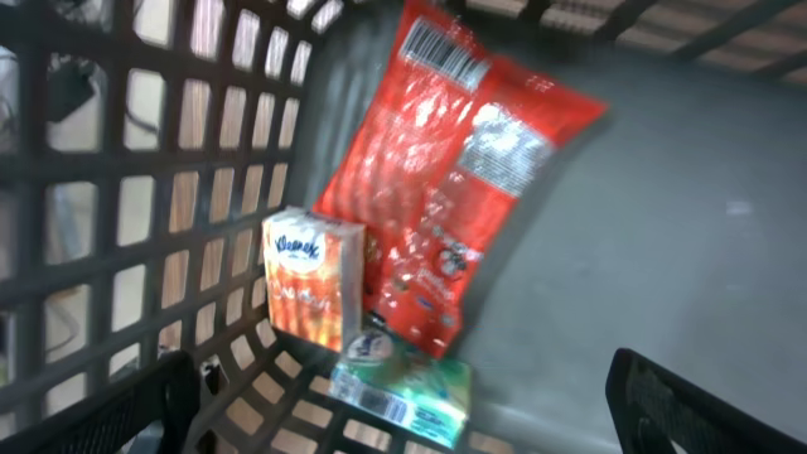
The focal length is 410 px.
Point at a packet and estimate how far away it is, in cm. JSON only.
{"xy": [312, 244], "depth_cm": 20.9}
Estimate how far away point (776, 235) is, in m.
0.211
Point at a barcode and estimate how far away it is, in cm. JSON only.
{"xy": [426, 48], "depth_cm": 19.4}
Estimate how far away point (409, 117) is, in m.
0.197
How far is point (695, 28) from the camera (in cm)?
15.9
